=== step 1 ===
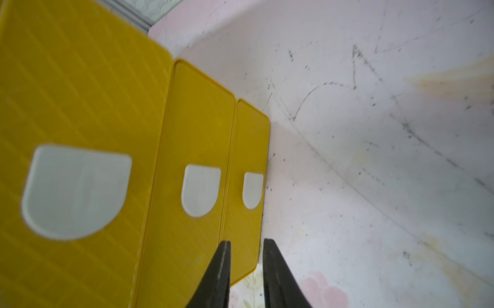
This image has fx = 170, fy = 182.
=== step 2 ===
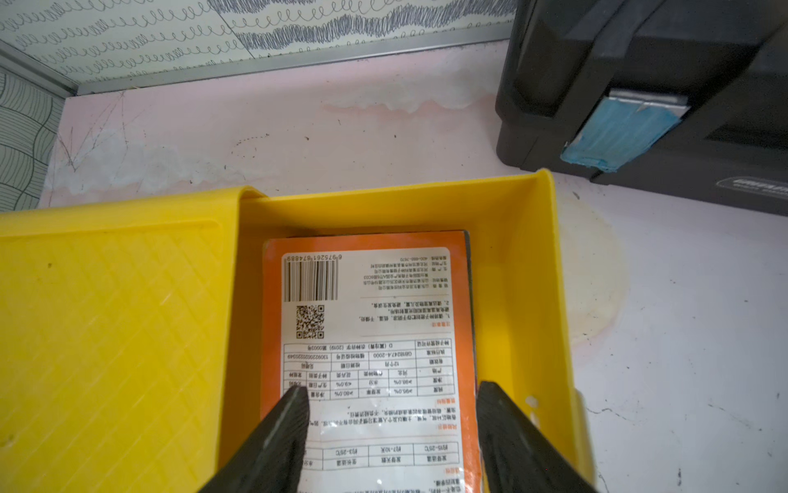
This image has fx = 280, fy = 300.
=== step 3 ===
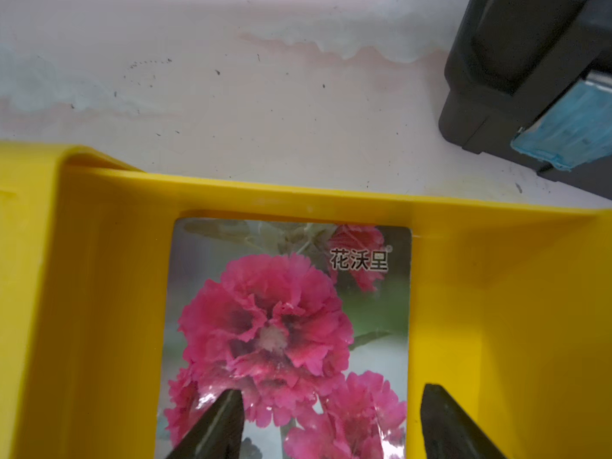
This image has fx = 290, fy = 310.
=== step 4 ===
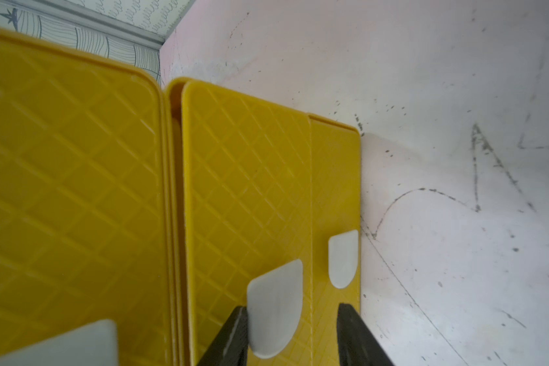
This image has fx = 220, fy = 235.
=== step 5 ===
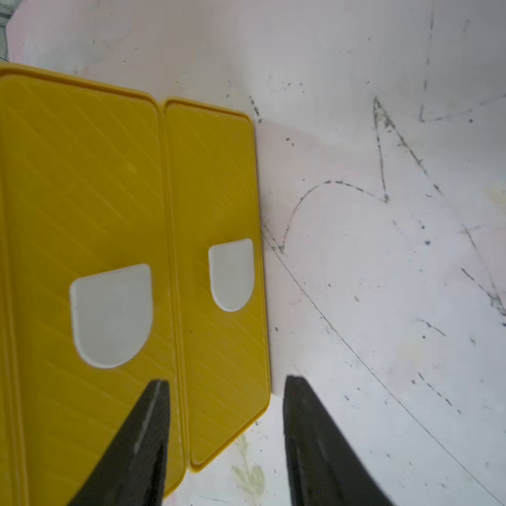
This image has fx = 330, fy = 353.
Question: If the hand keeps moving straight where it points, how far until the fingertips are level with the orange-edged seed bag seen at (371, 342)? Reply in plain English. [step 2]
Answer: Estimated 46 mm.

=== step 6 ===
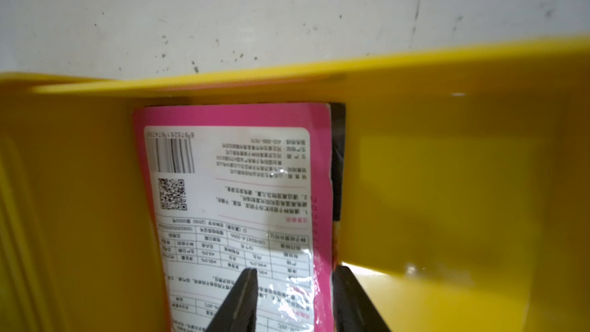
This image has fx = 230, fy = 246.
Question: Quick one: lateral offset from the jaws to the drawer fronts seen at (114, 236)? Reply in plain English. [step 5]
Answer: It comes to 49 mm to the left.

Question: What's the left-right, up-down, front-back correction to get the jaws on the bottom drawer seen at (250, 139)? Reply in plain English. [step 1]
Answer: Estimate: 5 mm to the right, 8 mm up and 126 mm forward.

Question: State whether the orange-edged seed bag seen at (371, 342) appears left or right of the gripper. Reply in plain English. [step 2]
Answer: I'd say left.

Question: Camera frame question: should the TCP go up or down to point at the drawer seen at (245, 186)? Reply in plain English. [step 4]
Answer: Up, in the camera frame.

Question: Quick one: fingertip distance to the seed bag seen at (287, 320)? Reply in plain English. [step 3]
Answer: The gap is 42 mm.

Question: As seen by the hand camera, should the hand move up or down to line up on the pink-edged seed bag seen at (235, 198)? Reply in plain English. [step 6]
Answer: In the picture, up.

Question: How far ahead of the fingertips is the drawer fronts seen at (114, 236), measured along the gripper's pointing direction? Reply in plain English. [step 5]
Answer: Estimated 61 mm.

